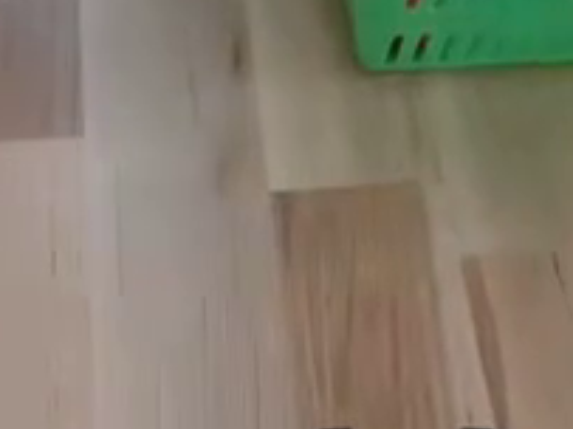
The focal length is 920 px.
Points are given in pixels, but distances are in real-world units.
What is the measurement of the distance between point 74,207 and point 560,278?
11.8 cm

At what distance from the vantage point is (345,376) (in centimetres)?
20.4

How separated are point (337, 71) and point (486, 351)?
0.085 metres

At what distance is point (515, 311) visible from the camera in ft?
0.705

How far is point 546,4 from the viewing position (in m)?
0.219

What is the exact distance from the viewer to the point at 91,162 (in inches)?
8.95

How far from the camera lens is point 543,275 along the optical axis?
0.722 ft

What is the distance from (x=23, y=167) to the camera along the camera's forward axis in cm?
22.5

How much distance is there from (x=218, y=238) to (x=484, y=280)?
2.53 inches

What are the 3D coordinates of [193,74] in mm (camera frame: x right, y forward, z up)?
(-24, 243, 35)

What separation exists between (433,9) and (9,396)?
12.9 cm

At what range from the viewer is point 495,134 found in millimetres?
241

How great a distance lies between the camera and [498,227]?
22.6 centimetres

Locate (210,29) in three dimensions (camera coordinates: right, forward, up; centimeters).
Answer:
(-2.0, 25.1, 4.8)

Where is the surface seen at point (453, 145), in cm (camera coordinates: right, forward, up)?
(4.3, 23.8, 1.7)

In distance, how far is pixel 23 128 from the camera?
0.758ft

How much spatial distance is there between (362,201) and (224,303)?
44 mm
